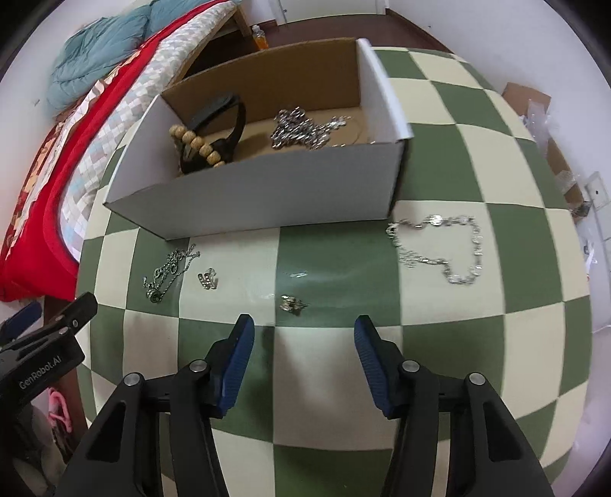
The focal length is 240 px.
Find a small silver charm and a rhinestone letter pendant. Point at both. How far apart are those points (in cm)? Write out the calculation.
Small silver charm: pixel (292, 303), depth ~ 13.9 cm
Rhinestone letter pendant: pixel (208, 281), depth ~ 15.6 cm
Gap in the image plane ~ 6.1 cm
Depth gap = 15.6 - 13.9 = 1.7 cm
Total distance = sqrt(gap in the image plane**2 + depth gap**2) = sqrt(6.1**2 + 1.7**2) = 6.3 cm
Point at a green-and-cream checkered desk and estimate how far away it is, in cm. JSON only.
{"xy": [336, 264], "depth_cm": 14.2}
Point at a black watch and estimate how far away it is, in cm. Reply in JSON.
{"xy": [225, 126], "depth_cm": 19.4}
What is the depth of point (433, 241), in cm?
13.3
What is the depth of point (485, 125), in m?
0.147
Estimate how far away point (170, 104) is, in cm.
15.6
